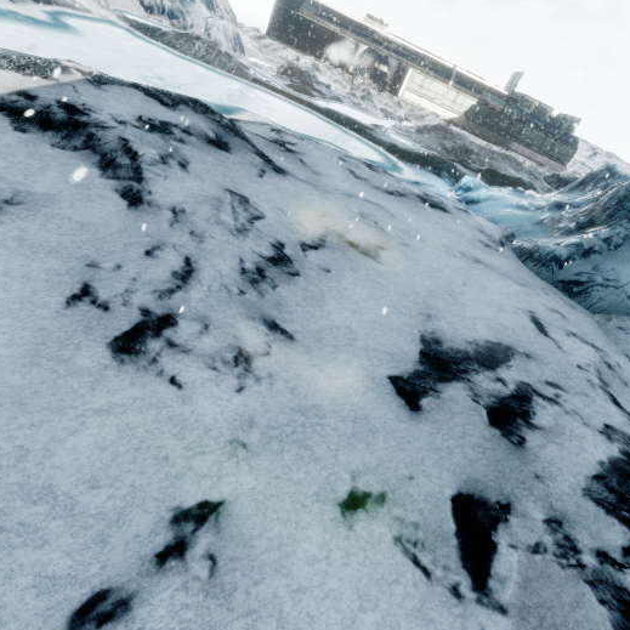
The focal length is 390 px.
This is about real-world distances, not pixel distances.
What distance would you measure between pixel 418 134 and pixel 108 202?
24.3 metres

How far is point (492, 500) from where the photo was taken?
3300 mm

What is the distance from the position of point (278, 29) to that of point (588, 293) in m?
38.4

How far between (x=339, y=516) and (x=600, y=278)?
9545mm

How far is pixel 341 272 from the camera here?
5919 mm

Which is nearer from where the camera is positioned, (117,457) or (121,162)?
(117,457)

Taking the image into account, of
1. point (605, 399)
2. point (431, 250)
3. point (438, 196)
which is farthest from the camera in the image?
point (438, 196)

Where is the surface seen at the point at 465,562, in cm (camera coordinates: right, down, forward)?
(106, 172, 282)

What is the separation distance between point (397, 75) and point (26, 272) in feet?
134

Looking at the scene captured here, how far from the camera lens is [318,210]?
732 cm

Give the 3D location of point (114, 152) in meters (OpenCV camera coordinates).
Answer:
(-2.90, -2.38, 5.56)

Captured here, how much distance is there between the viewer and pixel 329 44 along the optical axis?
35.1m

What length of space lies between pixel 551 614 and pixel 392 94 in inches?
1653

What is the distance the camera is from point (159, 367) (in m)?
3.26

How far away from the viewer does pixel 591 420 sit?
15.3 ft

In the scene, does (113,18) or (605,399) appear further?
(113,18)

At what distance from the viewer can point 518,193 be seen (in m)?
15.7

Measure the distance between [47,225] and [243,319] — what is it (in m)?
2.37

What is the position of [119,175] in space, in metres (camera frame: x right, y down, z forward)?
(-2.67, -1.93, 5.26)

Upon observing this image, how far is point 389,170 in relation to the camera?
1436 cm

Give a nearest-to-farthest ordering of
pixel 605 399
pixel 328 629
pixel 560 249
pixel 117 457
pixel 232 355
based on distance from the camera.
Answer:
pixel 328 629, pixel 117 457, pixel 232 355, pixel 605 399, pixel 560 249

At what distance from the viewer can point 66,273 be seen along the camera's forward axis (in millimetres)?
3796

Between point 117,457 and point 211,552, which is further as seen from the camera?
point 117,457
